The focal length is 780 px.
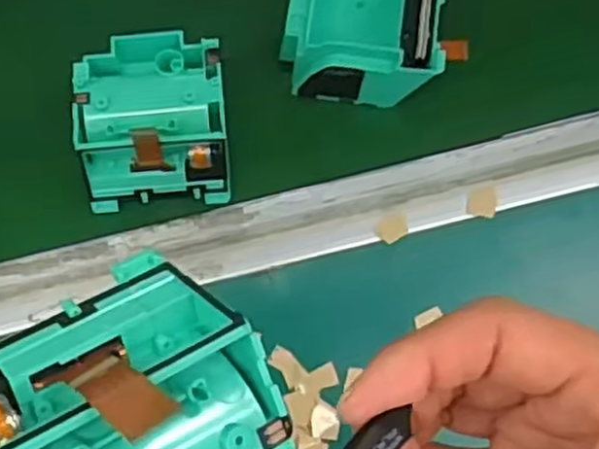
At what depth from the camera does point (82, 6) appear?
0.447 meters

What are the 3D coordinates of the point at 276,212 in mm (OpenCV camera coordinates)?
(-13, -6, 398)

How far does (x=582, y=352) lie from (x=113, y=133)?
0.852ft

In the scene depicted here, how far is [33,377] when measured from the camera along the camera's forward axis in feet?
0.550

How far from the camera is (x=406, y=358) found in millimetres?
181

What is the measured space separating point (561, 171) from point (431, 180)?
67mm

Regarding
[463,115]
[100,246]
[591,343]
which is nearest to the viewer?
[591,343]

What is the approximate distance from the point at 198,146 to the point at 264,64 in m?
0.078

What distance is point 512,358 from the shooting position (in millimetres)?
181

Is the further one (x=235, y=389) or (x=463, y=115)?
(x=463, y=115)

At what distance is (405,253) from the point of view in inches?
15.55

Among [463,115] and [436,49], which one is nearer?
[436,49]

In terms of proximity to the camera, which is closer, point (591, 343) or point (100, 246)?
point (591, 343)

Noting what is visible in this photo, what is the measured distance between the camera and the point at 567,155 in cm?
41.6

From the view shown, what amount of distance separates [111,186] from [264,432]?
0.236 metres

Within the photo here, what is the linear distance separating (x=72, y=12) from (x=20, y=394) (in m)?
0.329

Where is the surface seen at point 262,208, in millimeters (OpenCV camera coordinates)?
(-20, -8, 398)

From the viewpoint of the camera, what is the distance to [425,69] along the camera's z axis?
39.4cm

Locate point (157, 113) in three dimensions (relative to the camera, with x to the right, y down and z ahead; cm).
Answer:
(-7.0, -5.4, 37.8)

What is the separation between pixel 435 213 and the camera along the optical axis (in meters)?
0.405

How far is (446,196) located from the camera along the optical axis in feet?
1.332

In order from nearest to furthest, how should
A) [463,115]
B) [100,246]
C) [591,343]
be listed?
[591,343]
[100,246]
[463,115]

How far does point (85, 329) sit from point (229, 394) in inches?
1.47
